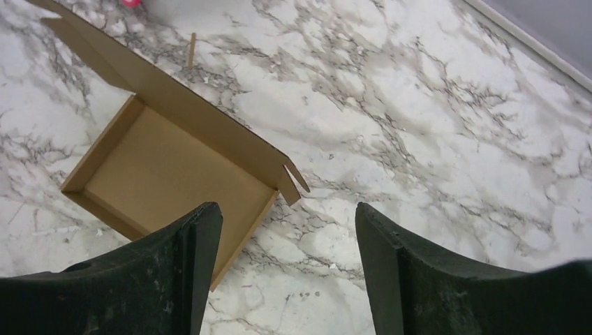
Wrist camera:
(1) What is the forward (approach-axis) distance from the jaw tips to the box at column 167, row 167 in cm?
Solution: 15.4
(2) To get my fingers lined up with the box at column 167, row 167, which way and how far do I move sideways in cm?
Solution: left 15.1
